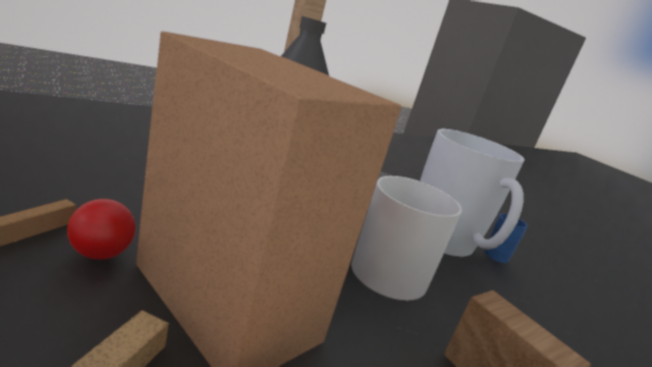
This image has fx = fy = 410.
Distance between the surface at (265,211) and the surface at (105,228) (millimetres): 152
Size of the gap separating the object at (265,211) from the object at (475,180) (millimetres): 202
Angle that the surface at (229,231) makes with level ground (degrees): 90
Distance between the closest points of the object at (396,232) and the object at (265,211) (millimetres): 80
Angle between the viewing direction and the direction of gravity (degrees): 69
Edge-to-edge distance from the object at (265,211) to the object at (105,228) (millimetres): 6
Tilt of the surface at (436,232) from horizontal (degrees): 90
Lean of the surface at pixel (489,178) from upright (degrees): 1
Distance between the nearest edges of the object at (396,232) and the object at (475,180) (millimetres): 49
